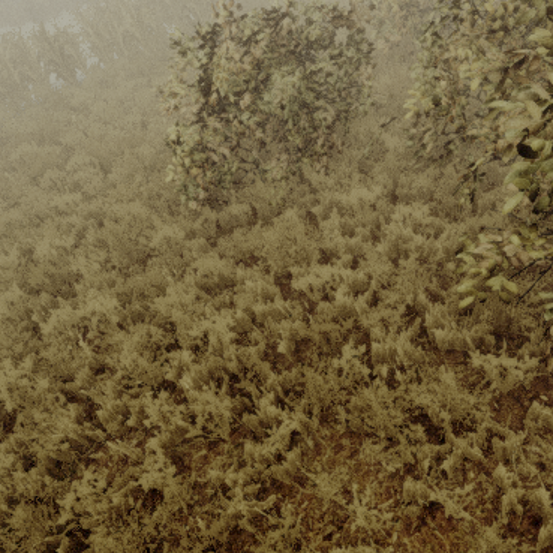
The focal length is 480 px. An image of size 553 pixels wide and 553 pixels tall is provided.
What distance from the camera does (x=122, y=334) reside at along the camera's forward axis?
5296mm

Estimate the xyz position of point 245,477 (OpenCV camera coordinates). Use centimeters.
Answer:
(-27, 174, 432)

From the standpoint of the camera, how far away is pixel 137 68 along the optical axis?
12.8 m

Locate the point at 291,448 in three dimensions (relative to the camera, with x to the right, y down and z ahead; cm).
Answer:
(15, 159, 457)

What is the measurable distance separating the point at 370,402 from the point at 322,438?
79 centimetres

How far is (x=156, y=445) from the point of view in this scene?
4.74 m

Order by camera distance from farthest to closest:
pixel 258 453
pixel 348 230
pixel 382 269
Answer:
pixel 348 230 > pixel 382 269 > pixel 258 453

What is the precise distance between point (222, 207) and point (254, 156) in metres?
0.94

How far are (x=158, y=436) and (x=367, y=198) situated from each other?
12.2 feet

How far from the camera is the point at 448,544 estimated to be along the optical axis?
12.1 feet

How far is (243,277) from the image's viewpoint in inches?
240

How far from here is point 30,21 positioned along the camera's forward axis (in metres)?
26.6

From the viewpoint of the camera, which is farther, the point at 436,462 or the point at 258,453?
the point at 258,453

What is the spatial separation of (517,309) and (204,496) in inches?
132

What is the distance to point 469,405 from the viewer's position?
163 inches

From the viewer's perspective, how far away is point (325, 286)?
5.58 meters

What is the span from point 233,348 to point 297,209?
91.2 inches

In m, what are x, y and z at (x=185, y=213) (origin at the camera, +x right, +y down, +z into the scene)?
(-1.41, -0.99, 7.47)

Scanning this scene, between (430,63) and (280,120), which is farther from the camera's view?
(280,120)

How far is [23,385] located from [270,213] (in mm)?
3833

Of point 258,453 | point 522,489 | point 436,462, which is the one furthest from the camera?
point 258,453

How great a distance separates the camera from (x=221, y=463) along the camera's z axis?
463cm

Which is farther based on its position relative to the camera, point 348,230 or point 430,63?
point 348,230
